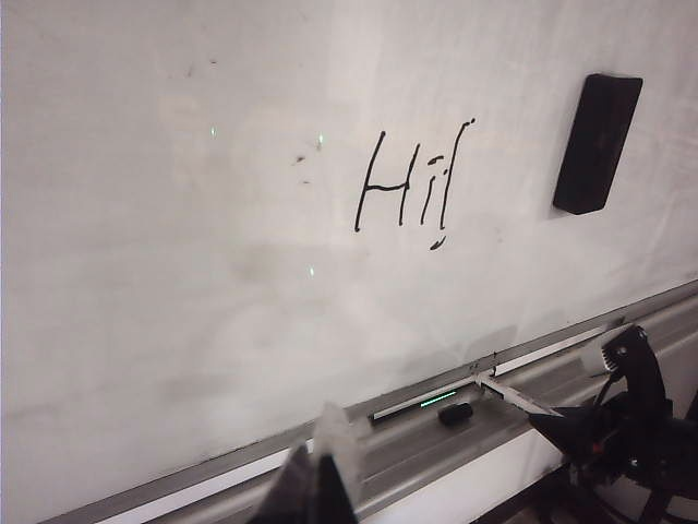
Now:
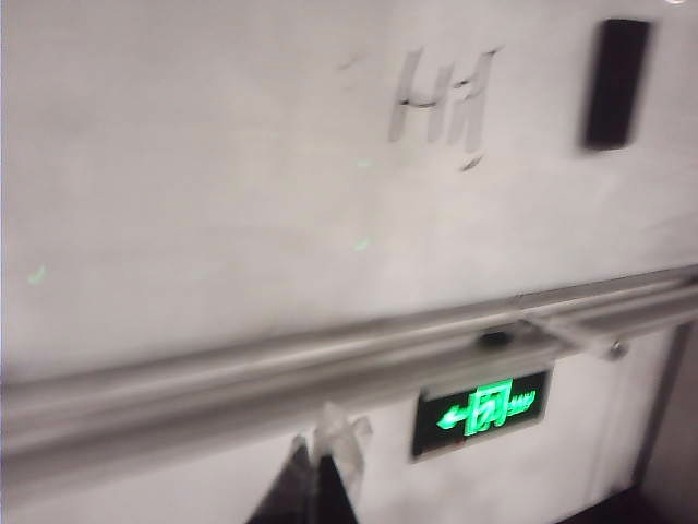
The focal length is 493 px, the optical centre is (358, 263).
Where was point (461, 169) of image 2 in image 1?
[431, 247]
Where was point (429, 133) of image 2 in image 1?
[396, 216]
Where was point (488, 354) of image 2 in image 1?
[449, 436]
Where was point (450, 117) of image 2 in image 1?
[420, 196]
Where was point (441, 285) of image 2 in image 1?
[403, 362]
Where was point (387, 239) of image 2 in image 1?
[347, 329]
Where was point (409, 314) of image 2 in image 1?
[369, 397]
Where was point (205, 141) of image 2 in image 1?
[124, 264]
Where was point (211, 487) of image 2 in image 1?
out of view
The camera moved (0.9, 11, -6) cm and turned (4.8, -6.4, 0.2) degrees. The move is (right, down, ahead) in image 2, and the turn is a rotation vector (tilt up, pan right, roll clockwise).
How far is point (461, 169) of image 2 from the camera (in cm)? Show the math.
In image 1: (431, 247)
Lens distortion: small
With the camera's turn undone = (431, 247) rotated by (-4.8, 6.4, -0.2) degrees = (489, 288)
Parallax in y = 288 - 169 = 119 px
Pixels from centre = 288 - 263 = 25 px
Depth = (focal length × move down - pixels from centre × move ahead) / parallax = (493 × 11 - 25 × (-6)) / 119 = (5423 - (-150)) / 119 = 5573 / 119 = 46.8 cm
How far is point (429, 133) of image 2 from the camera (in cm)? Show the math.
In image 1: (396, 216)
Lens distortion: small
With the camera's turn undone = (396, 216) rotated by (-4.8, 6.4, -0.2) degrees = (452, 257)
Parallax in y = 257 - 133 = 124 px
Pixels from centre = 257 - 263 = -6 px
Depth = (focal length × move down - pixels from centre × move ahead) / parallax = (493 × 11 - (-6) × (-6)) / 124 = (5423 - 36) / 124 = 5387 / 124 = 43.4 cm
